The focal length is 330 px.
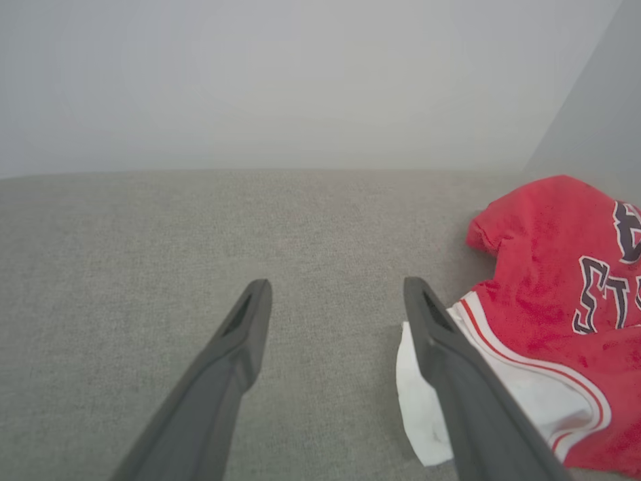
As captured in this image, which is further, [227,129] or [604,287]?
[227,129]

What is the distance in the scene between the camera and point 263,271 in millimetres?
269

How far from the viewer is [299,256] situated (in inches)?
11.12

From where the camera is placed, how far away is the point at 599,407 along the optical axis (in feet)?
0.57

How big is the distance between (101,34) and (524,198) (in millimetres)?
471

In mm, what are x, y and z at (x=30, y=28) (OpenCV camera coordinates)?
(-309, -225, 345)

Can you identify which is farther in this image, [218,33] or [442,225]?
[218,33]

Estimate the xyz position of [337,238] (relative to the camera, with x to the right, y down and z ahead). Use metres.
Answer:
(0.016, -0.002, 0.298)

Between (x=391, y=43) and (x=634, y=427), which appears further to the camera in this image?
(x=391, y=43)

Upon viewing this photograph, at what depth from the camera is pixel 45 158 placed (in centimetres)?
43.8

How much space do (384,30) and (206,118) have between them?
0.924 ft

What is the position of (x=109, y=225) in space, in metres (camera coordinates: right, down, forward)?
(-0.185, -0.013, 0.298)

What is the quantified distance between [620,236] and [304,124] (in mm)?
422

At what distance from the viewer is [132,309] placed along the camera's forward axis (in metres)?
0.24

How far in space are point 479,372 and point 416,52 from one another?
0.54m

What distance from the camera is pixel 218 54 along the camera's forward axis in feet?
1.37

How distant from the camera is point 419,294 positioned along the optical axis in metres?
0.09

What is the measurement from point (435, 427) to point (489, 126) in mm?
630

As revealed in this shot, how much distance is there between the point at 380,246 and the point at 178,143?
1.146 ft

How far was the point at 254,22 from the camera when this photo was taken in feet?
1.33

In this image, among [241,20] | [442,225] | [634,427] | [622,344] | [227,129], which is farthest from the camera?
[227,129]

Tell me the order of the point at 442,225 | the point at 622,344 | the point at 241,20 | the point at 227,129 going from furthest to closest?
the point at 227,129 > the point at 241,20 > the point at 442,225 > the point at 622,344

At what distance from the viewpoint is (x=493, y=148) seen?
67.1 centimetres
